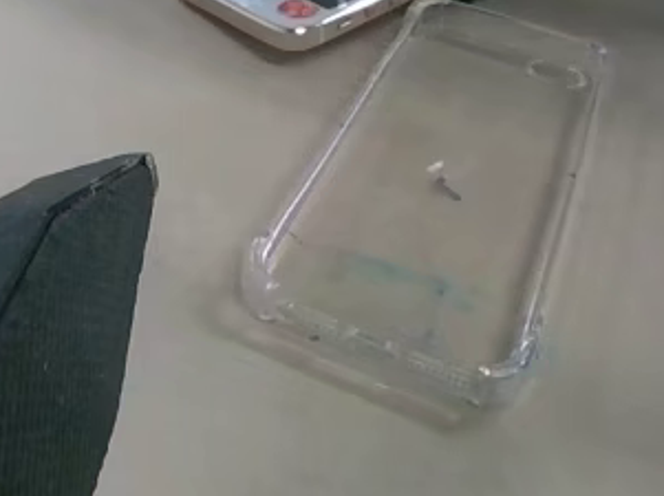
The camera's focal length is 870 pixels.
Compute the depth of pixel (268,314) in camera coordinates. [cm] 16.5 cm
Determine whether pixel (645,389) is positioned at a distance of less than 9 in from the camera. yes
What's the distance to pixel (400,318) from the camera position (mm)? 170 mm
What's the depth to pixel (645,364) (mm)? 166 mm
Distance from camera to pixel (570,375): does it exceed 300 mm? no
